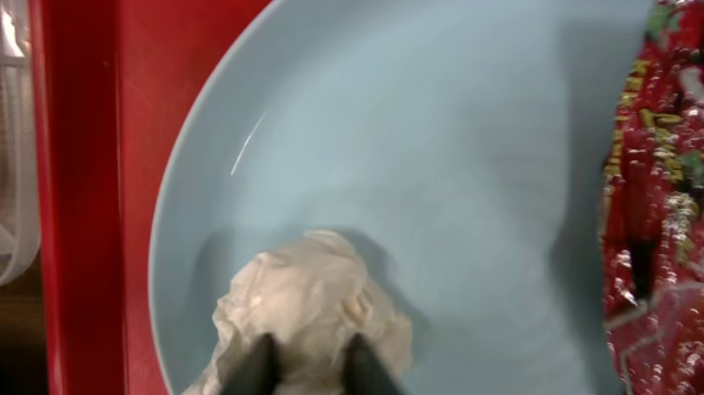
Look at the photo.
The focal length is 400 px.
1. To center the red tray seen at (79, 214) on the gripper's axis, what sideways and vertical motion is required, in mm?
left by 67 mm, then up by 23 mm
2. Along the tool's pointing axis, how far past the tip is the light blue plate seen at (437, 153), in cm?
3.6 cm
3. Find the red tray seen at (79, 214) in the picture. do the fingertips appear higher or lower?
lower
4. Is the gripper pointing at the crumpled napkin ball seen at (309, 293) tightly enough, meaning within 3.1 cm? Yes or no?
yes
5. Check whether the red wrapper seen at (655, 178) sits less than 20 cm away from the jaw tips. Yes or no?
yes
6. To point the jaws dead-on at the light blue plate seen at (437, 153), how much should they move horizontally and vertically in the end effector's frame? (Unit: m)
right by 0.035 m, then up by 0.039 m
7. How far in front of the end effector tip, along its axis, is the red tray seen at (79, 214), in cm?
3.1 cm
